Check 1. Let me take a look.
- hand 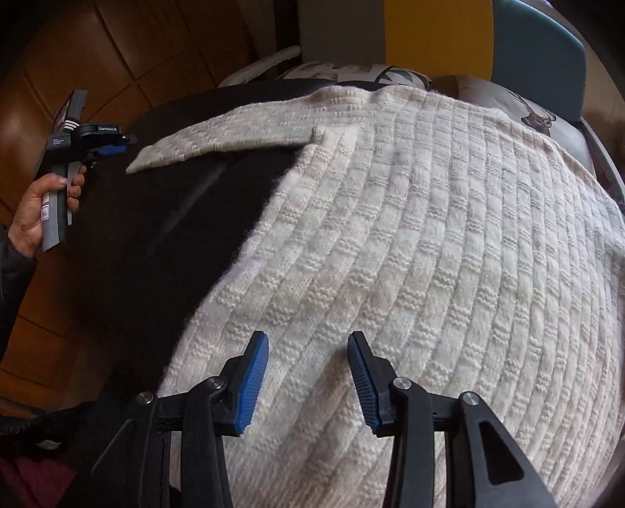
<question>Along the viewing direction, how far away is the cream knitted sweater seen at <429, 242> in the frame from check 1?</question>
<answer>137 mm.</answer>
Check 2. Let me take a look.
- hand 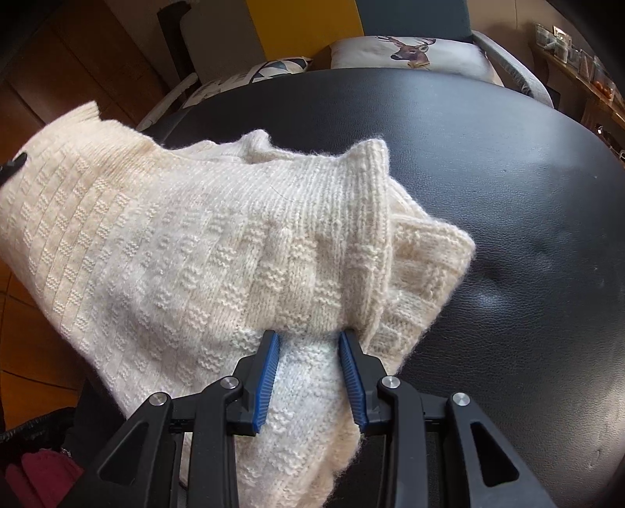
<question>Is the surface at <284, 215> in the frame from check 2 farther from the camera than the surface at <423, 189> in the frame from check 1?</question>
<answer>Nope.</answer>
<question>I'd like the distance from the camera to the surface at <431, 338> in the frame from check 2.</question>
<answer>131 mm.</answer>
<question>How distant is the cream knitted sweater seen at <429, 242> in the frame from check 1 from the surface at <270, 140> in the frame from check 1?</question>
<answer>202 mm.</answer>
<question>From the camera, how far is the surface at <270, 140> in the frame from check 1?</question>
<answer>239 mm.</answer>
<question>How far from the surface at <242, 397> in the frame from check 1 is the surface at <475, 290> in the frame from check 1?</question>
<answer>139 mm.</answer>
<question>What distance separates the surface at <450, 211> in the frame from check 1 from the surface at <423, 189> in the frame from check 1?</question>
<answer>27 mm.</answer>
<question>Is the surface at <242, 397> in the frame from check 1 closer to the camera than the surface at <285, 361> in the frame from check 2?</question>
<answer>Yep.</answer>
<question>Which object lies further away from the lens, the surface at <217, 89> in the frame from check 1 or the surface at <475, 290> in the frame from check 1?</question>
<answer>The surface at <217, 89> in the frame from check 1.</answer>
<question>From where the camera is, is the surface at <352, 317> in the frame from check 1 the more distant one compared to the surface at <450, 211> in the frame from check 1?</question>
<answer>Nope.</answer>
